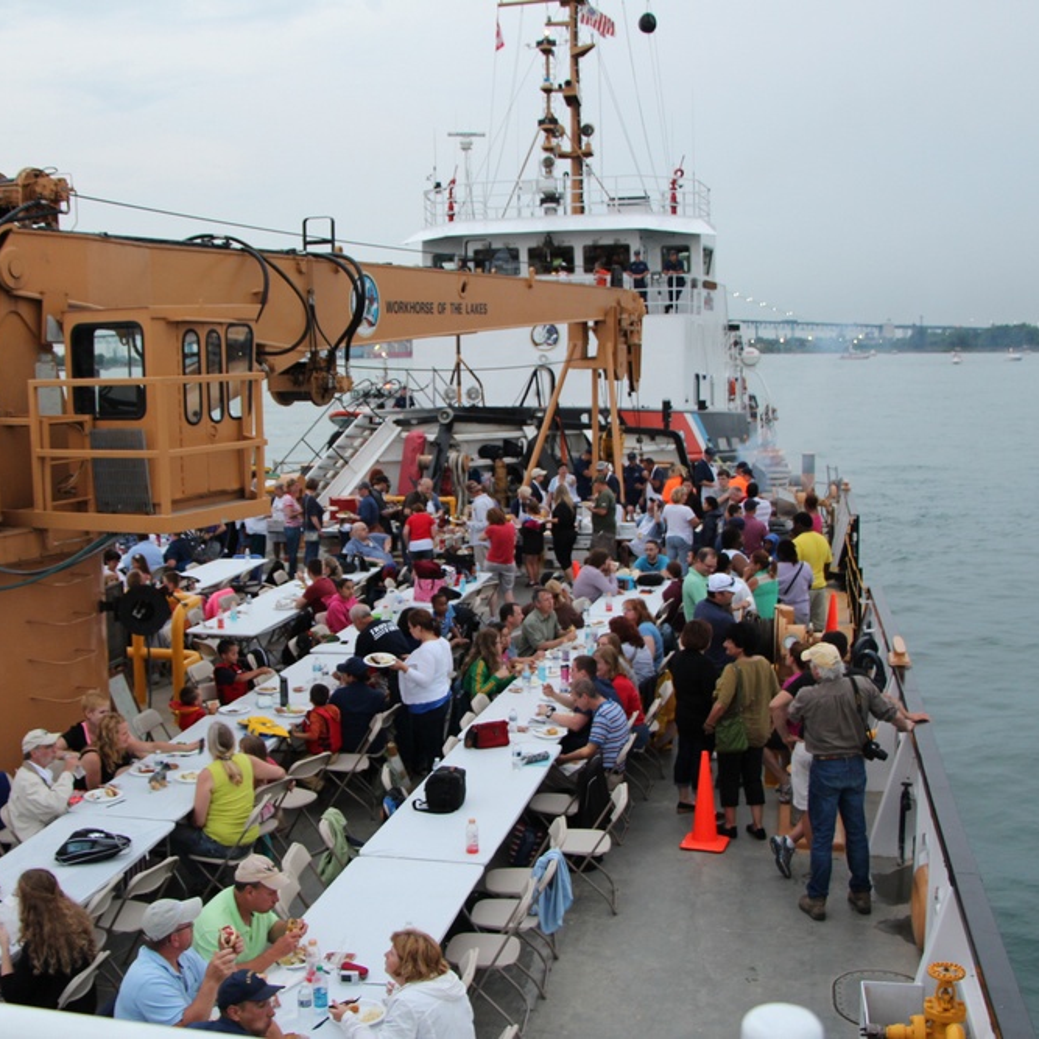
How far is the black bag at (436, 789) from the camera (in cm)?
755.9
